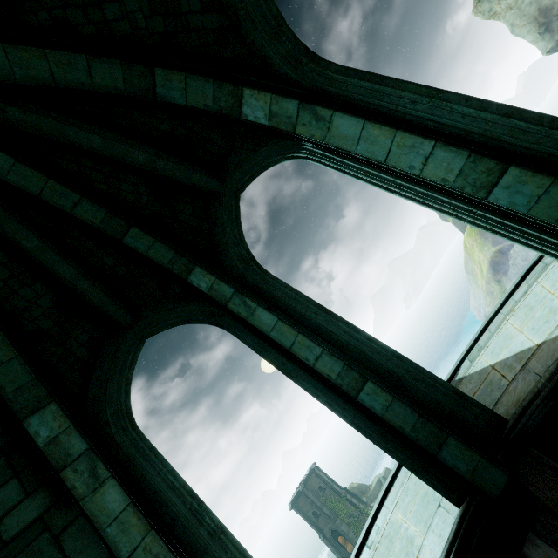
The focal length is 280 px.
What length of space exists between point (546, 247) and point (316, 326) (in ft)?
10.5

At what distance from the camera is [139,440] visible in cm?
445

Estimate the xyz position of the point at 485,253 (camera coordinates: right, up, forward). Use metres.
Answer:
(40.00, 4.99, 54.12)

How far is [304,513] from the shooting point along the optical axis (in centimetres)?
4053

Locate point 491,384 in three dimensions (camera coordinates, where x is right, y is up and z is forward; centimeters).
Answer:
(388, -192, 509)

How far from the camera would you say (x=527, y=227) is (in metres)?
3.35

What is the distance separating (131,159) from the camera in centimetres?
486

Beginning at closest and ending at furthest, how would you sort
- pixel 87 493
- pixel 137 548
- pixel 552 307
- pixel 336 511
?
1. pixel 137 548
2. pixel 87 493
3. pixel 552 307
4. pixel 336 511

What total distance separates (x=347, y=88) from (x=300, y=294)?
3192 millimetres

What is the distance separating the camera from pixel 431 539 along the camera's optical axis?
4.10 metres

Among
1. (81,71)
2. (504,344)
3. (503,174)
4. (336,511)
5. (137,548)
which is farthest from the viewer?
(336,511)

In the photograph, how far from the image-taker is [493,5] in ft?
107

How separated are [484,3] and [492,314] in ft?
152

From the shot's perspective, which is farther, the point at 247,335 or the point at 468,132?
the point at 247,335

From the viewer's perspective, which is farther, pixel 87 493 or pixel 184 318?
pixel 184 318

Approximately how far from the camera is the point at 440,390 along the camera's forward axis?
4137mm

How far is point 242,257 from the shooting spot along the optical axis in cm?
552

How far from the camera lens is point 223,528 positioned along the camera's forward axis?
3846mm

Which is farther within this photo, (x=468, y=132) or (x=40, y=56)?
(x=40, y=56)

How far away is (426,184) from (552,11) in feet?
151

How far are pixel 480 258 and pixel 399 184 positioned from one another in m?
64.9

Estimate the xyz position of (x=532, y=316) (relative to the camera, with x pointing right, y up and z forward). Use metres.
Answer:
(4.66, -0.68, 5.13)

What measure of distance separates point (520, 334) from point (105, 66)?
801cm
